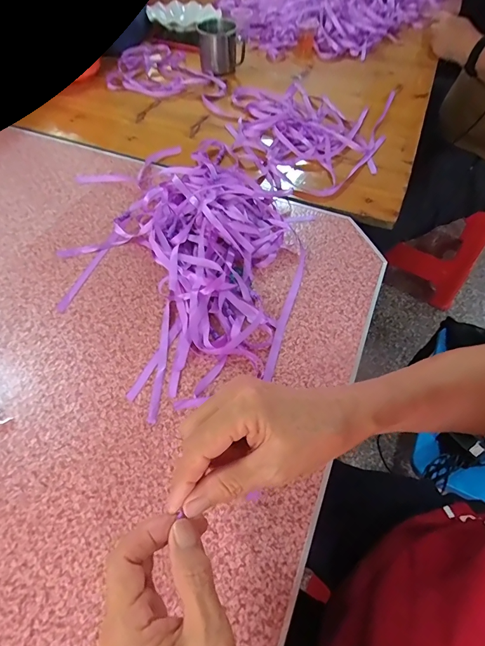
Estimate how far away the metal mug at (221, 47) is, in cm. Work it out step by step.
Edges: (221, 18), (221, 76)
Physical size ≈ 12.7 cm
Apparent size = 76 - 18 = 58 px
Focal length ≈ 360 px
Distance = focal length * physical size / apparent size = 360 * 12.7 / 58 = 78.8 cm
